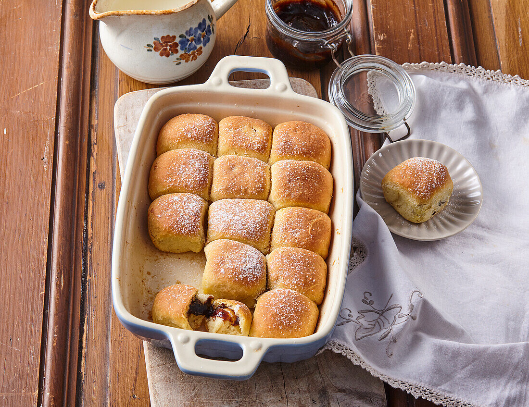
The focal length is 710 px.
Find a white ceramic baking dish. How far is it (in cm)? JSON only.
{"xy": [189, 267], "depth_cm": 72.3}
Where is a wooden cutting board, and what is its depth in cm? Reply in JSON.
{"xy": [270, 376], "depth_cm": 69.7}
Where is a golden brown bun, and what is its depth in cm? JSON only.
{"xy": [233, 271], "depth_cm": 67.7}
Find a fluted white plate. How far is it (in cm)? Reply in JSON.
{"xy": [455, 206], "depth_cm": 77.1}
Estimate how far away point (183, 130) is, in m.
0.738
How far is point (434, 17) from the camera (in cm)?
88.9
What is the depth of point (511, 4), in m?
0.906
